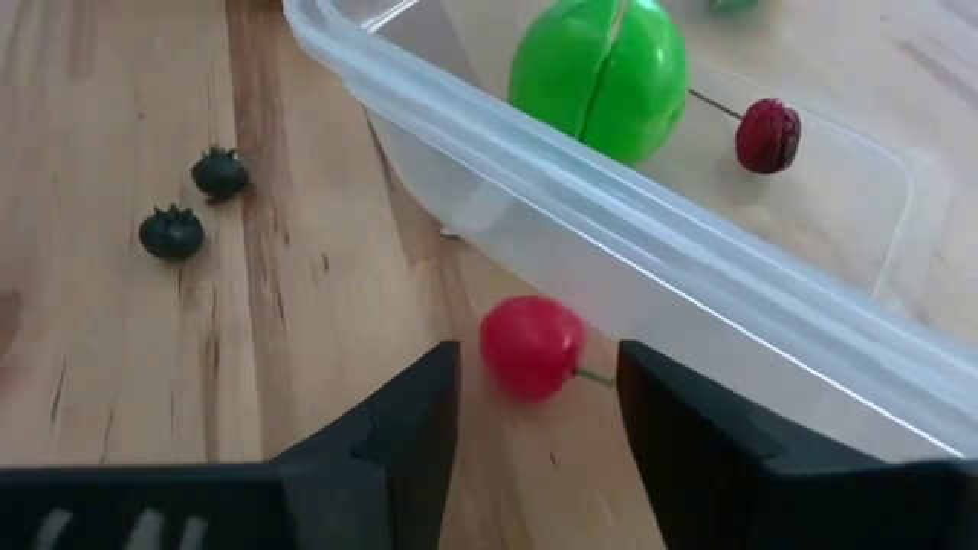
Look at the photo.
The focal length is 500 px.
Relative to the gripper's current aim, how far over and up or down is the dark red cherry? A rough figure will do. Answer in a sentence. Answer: For a straight-on approach to the dark red cherry, shift the end effector 8 cm to the right and 4 cm up.
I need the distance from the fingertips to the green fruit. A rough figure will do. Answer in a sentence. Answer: The Euclidean distance from the gripper fingertips to the green fruit is 8 cm.
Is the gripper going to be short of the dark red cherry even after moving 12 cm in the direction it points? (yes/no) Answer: No.
